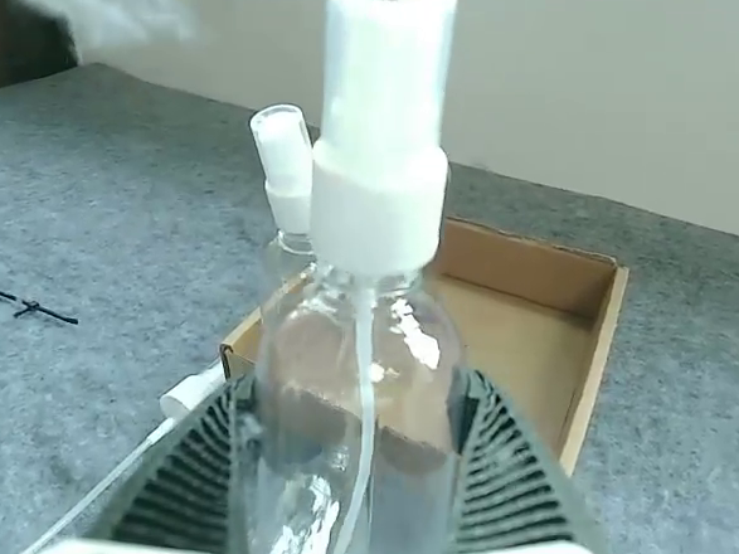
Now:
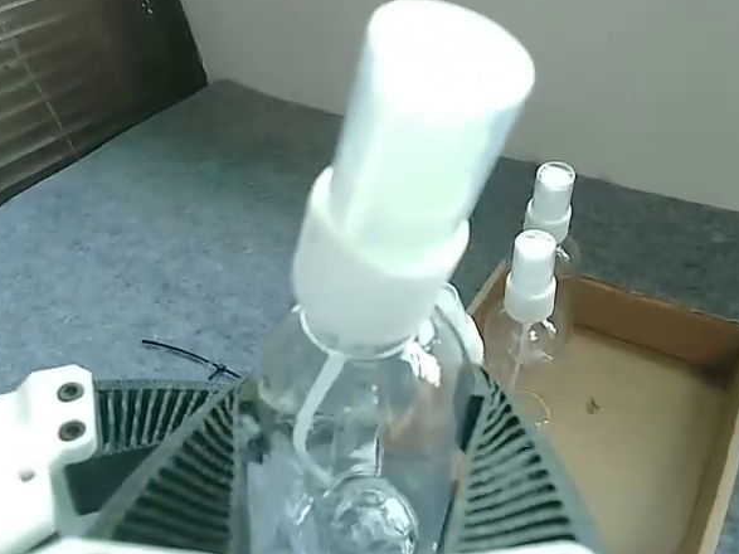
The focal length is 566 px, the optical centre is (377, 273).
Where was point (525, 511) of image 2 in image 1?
on the gripper
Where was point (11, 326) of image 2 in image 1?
out of view
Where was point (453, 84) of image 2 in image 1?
moved
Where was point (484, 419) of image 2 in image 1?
on the gripper
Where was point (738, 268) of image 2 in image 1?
[599, 238]
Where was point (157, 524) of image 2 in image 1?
on the gripper
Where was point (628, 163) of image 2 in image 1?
[501, 146]
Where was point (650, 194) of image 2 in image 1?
[520, 180]
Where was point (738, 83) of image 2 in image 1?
[599, 61]
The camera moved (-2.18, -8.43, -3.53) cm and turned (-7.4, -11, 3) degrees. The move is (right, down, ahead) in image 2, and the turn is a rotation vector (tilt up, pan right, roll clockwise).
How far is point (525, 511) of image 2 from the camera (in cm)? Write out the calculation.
Match in image 1: it moves with the camera, so can't triangulate
Estimated depth ≈ 8.5 cm
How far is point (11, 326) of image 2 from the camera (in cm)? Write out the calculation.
Match in image 1: out of view, so can't triangulate
Estimated depth ≈ 48.5 cm
